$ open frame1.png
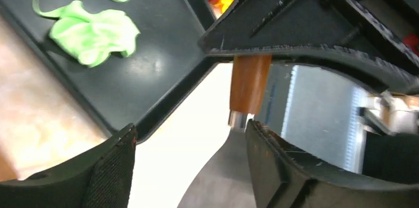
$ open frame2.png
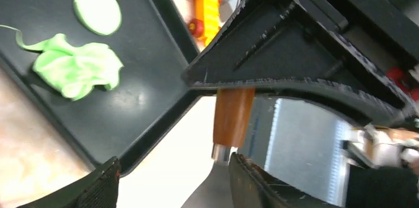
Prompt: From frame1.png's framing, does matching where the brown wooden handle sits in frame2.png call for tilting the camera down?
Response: no

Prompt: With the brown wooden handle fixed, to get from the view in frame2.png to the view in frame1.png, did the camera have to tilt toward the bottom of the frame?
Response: yes

